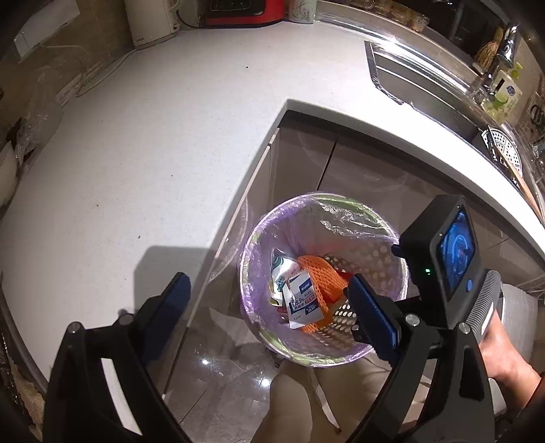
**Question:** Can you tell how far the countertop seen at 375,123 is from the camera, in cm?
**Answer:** 20.3 cm.

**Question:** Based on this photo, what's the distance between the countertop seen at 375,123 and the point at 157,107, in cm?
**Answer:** 26.7 cm.

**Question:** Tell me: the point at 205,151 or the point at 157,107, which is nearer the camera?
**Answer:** The point at 205,151.

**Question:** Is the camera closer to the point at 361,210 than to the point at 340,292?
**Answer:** Yes.

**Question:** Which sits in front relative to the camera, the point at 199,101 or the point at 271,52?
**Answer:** The point at 199,101.

